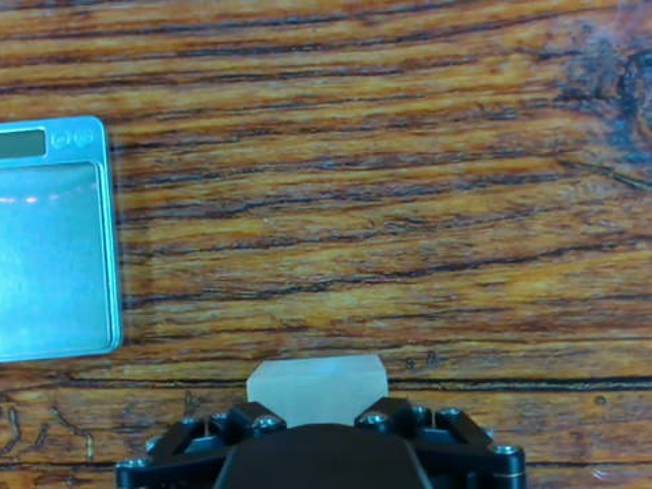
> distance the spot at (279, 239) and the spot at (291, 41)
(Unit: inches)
Roughly 4 inches.
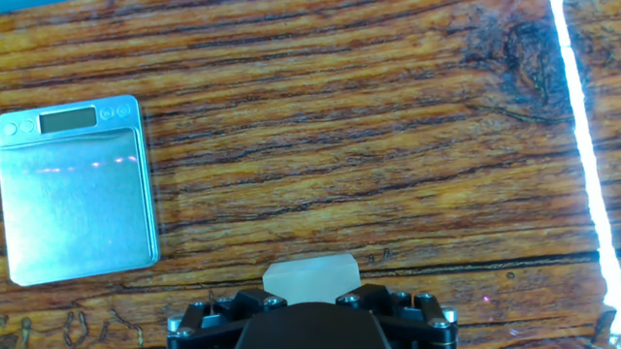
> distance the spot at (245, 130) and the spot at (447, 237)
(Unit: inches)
Roughly 7 inches.
